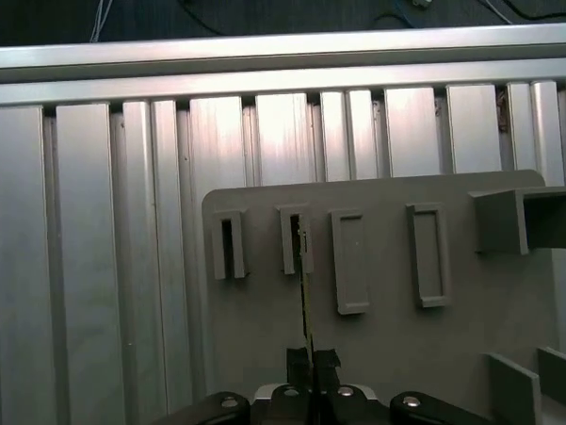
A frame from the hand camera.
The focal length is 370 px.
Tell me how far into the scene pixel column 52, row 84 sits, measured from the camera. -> 0.224 metres.
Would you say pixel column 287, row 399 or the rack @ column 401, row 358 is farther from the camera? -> The rack @ column 401, row 358.
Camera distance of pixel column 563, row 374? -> 0.198 metres.
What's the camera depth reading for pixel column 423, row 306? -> 0.205 metres.
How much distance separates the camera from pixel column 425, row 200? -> 0.219 metres.
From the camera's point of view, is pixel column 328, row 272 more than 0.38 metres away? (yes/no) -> No.
